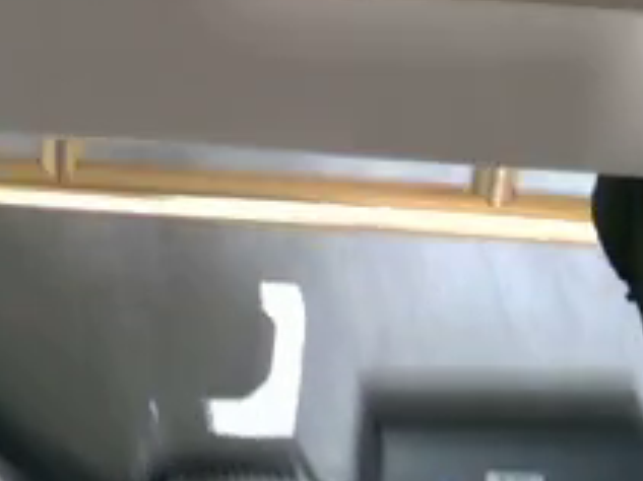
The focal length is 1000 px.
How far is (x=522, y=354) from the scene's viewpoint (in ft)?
2.422

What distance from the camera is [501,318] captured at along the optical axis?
2.356ft

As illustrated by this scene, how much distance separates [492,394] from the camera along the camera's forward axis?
75.7 centimetres

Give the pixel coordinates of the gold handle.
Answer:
(254, 187)

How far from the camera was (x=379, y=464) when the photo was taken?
2.528ft

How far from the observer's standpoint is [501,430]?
77.5 centimetres

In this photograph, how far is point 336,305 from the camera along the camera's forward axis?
69.6 centimetres

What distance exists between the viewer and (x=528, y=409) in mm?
768

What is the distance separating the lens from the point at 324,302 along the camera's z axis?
2.278ft
